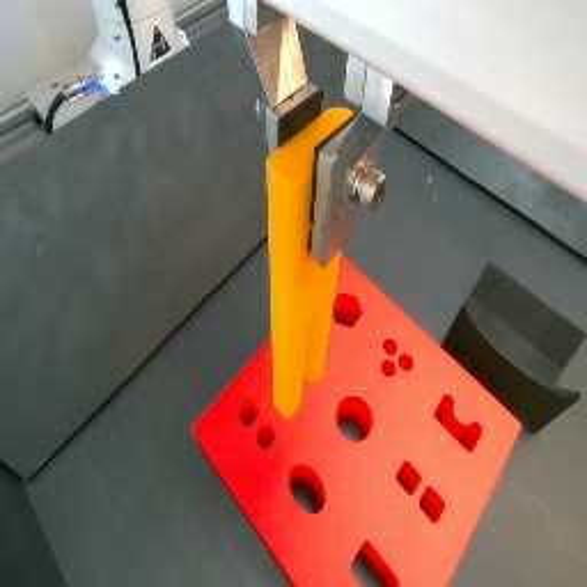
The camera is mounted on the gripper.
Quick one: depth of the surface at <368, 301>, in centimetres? 41.1 centimetres
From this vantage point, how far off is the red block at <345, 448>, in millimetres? 339 millimetres
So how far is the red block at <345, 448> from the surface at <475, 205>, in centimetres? 37.6 centimetres
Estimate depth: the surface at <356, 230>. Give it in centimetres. 52.4 centimetres
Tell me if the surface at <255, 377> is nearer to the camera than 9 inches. no
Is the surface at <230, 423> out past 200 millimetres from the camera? yes
